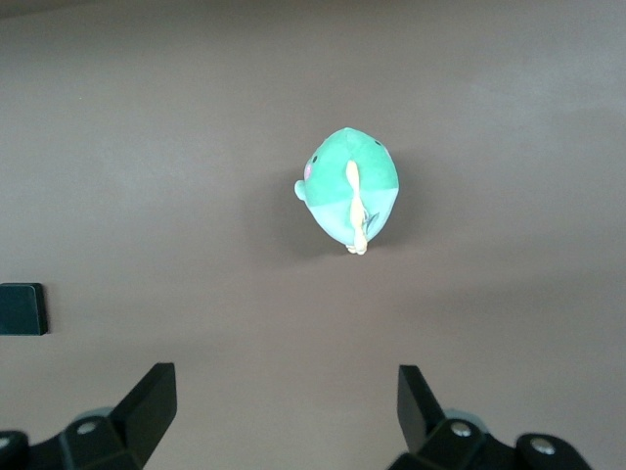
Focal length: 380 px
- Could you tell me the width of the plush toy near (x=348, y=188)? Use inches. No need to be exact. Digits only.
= 4
